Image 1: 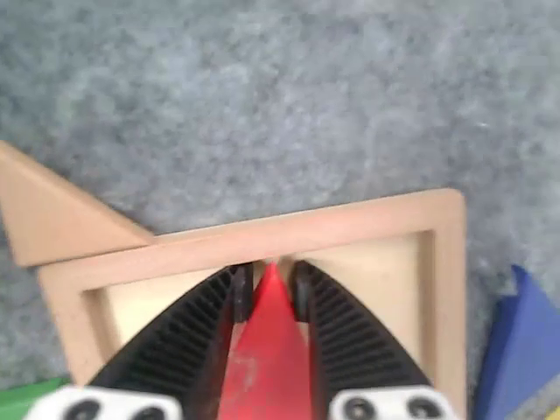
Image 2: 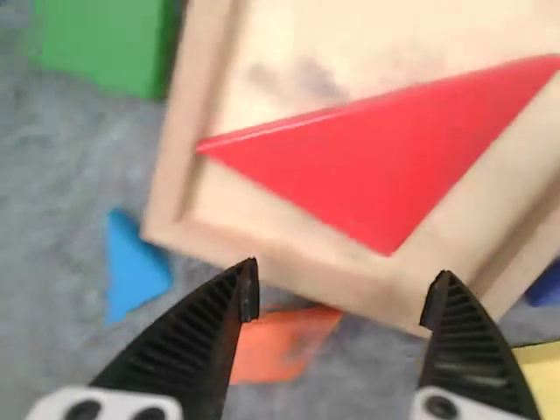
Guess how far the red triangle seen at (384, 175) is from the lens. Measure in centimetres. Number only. 11.9
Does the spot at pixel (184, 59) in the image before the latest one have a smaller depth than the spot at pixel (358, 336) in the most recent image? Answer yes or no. Yes.
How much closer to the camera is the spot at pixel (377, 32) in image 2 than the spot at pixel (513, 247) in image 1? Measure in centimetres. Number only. 3.0
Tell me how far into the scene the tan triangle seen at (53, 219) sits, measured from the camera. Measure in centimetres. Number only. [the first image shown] 10.7
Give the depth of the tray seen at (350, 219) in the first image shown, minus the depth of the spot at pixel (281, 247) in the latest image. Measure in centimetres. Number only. -2.3
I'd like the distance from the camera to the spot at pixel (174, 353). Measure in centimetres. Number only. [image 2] 8.7
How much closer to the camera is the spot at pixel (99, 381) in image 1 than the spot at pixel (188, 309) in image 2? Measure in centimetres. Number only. 2.5
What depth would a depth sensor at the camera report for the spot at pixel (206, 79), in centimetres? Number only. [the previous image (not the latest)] 11.1
